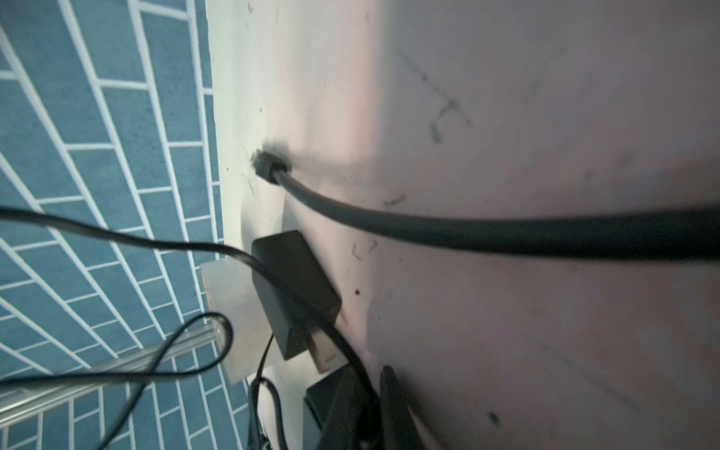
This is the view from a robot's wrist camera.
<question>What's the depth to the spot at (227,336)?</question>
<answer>16.5 cm.</answer>
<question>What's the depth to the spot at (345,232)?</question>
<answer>10.3 cm.</answer>
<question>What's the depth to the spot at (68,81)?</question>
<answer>22.1 cm.</answer>
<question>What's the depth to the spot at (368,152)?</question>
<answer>8.2 cm.</answer>
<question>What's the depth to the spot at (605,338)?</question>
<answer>4.3 cm.</answer>
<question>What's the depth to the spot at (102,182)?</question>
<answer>29.0 cm.</answer>
